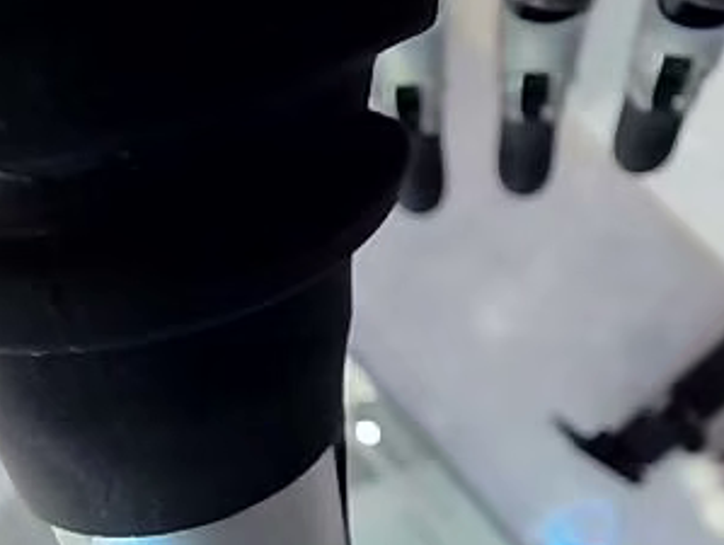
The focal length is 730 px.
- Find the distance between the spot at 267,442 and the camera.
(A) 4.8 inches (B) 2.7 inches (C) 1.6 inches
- B
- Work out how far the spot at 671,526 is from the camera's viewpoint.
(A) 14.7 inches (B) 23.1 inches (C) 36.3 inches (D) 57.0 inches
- B
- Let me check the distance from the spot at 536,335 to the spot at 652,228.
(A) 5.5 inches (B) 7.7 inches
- A
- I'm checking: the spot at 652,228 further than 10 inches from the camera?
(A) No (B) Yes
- B
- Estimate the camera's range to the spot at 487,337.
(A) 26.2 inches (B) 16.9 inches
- A
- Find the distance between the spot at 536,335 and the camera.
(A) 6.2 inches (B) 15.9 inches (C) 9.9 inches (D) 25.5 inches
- D
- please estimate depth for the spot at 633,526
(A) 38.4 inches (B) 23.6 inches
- B
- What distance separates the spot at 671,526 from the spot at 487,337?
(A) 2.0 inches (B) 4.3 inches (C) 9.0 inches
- C
